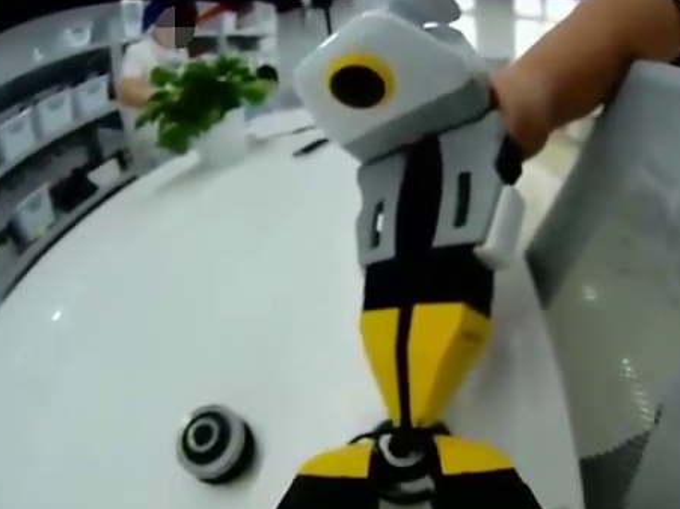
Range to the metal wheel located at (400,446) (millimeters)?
Close to 113 millimeters.

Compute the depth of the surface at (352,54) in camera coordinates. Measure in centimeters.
Looks like 10.9 centimeters.

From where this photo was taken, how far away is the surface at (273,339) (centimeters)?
Approximately 20.6 centimeters.

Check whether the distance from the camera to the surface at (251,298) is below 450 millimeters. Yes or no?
yes

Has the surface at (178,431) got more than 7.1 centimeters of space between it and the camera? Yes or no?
yes

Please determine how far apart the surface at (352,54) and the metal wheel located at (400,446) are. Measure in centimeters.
About 15.9 centimeters apart.

